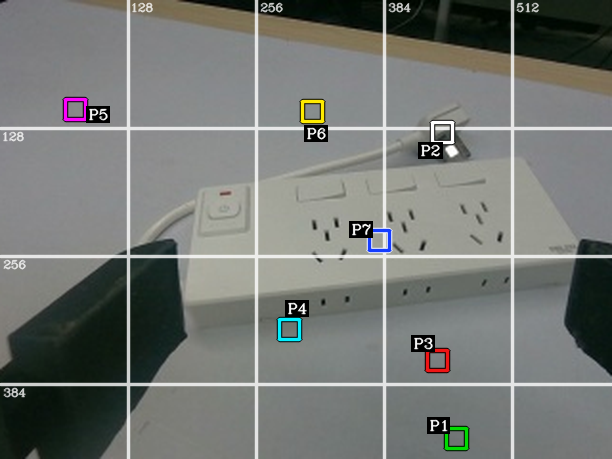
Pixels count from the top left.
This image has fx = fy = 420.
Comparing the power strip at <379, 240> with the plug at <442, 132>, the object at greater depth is the plug.
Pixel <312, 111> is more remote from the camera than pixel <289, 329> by 0.135 m.
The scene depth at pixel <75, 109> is 0.388 m.
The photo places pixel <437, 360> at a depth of 0.206 m.
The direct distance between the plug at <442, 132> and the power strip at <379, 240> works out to 0.106 m.
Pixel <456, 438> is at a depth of 0.181 m.
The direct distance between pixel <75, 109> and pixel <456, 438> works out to 0.398 m.
